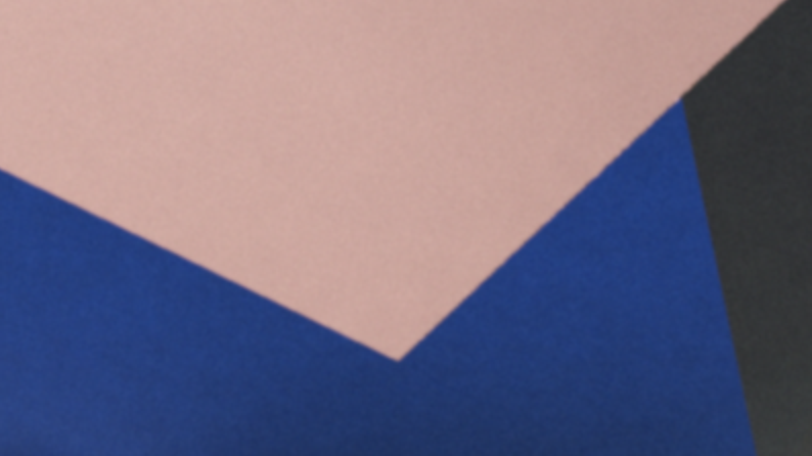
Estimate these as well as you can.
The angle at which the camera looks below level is 46 deg.
